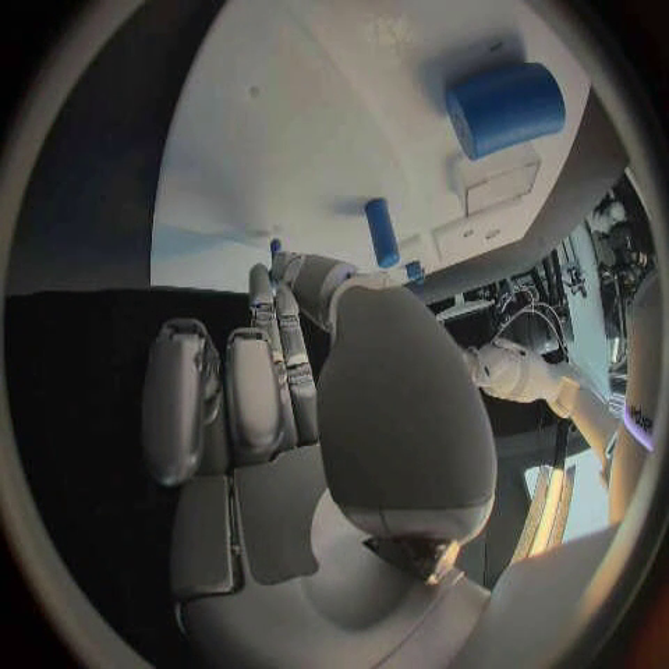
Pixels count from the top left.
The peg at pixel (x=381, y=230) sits 11.3 cm from the camera.
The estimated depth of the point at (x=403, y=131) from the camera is 7.5 cm.
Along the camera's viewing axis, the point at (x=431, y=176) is 10.6 cm out.
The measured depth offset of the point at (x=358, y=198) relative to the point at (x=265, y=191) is 2.4 cm.
